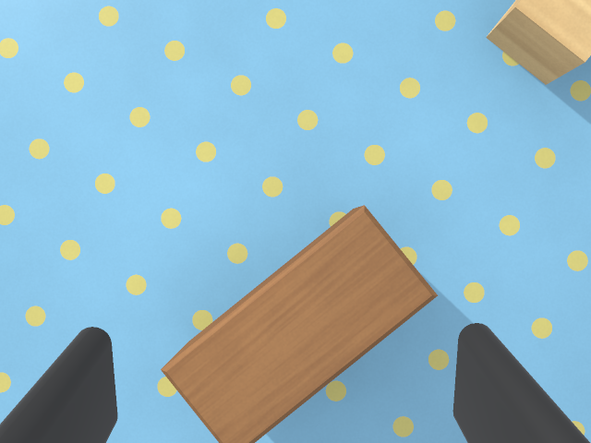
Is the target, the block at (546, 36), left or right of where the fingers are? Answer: Right for the block at (546, 36).
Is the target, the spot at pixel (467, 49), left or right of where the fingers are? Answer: Right for the spot at pixel (467, 49).
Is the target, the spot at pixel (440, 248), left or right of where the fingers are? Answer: Right for the spot at pixel (440, 248).
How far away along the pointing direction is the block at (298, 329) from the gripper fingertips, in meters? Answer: 0.028m more.
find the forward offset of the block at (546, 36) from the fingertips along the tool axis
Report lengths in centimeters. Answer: 5.7cm or so.
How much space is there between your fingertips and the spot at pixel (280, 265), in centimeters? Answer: I estimate 6.7cm.
